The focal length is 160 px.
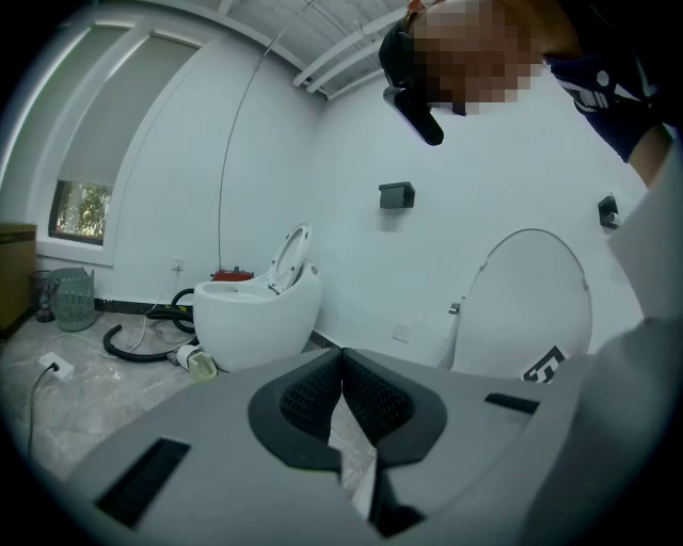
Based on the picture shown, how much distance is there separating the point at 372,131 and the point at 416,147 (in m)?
0.482

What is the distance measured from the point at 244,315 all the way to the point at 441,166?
127.6 centimetres

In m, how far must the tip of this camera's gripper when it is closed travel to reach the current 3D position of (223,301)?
0.711

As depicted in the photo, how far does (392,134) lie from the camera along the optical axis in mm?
971

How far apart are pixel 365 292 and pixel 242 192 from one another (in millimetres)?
1380

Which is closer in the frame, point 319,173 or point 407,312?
point 407,312

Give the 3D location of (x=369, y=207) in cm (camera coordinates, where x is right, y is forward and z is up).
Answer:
(19.3, 104.4, 41.6)

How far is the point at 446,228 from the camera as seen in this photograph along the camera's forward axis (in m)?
0.726

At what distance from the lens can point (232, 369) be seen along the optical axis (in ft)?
2.116

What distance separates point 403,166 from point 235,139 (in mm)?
1505

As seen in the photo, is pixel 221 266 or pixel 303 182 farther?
pixel 303 182

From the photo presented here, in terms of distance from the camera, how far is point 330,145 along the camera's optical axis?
4.679 ft

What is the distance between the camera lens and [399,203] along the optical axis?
31.56 inches

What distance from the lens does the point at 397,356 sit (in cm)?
81.4

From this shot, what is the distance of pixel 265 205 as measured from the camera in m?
1.433

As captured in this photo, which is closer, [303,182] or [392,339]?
[392,339]

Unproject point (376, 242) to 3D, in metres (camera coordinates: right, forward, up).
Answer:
(0.219, 0.989, 0.164)

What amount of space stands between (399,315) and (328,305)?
1.804 ft

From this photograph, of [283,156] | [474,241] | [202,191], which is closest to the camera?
[474,241]

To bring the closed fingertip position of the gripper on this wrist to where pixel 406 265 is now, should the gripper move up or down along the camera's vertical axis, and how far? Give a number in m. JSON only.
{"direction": "up", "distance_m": 0.074}

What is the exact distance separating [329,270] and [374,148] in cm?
101.4

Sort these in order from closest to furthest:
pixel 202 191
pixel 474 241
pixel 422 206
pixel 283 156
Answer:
pixel 474 241 → pixel 422 206 → pixel 202 191 → pixel 283 156

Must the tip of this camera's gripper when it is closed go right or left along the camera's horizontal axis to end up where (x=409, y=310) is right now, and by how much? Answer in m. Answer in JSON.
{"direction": "right", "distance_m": 0.355}

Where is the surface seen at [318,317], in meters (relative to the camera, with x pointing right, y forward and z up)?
(-0.180, 1.249, -0.387)

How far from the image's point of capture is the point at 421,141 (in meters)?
0.828

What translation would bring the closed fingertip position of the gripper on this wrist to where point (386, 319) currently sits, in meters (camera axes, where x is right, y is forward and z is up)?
(0.254, 0.777, -0.239)

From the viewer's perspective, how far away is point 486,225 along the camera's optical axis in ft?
1.971
